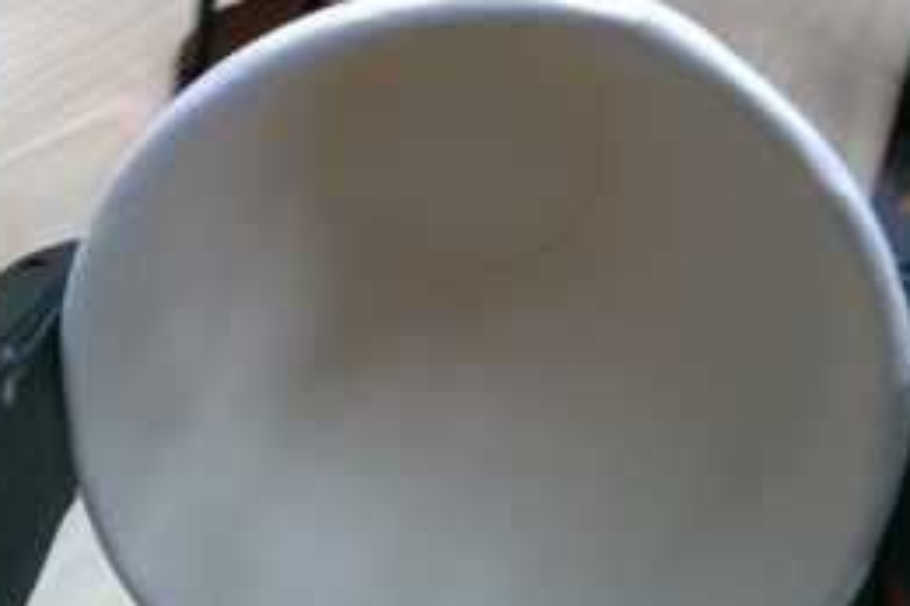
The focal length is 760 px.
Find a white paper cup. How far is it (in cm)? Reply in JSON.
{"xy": [488, 352], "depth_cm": 12.3}
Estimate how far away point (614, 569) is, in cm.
8.9
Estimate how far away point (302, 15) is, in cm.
30.5
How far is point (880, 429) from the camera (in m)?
0.068
